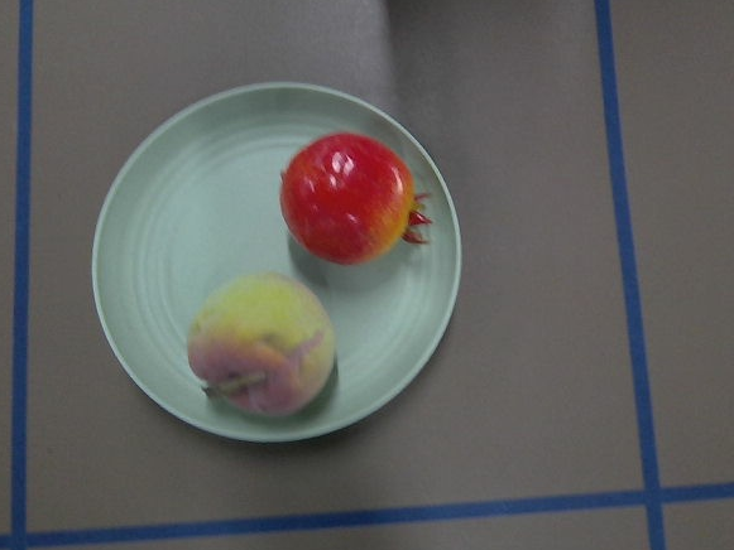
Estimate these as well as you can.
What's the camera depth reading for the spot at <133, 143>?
In camera coordinates, the spot at <133, 143> has a depth of 41 centimeters.
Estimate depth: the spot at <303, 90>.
The z-distance from the camera to the spot at <303, 90> is 39 centimeters.
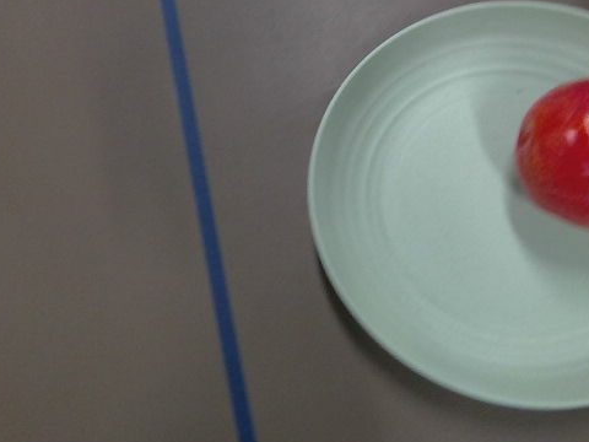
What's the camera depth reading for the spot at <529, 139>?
In camera coordinates, the spot at <529, 139> has a depth of 30 centimeters.
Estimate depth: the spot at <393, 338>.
The z-distance from the camera to the spot at <393, 338> is 30 centimeters.
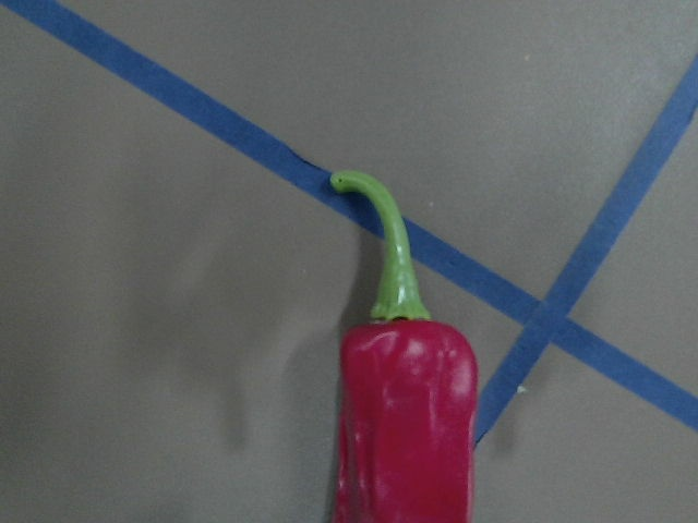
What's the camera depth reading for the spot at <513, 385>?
In camera coordinates, the spot at <513, 385> has a depth of 17 centimeters.
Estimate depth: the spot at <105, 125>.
The z-distance from the camera to the spot at <105, 125> is 17 centimeters.
